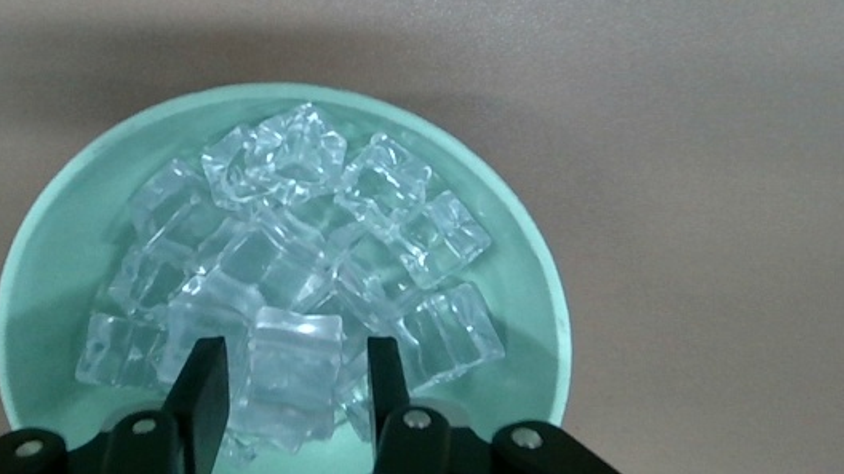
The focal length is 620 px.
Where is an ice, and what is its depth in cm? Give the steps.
Pixel: (120, 355)
Edges: (84, 346), (159, 362)
Size in the image = sqrt((159 - 84)^2 + (362 - 346)^2) = 77 px
Actual size ≈ 2.1 cm
Distance = focal length * actual size / size in the image = 620 * 2.1 / 77 = 16.9 cm
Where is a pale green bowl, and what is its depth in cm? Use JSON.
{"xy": [71, 240], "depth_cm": 15.4}
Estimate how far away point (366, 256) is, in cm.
17.1
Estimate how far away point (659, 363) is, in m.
0.196
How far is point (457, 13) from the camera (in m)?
0.177
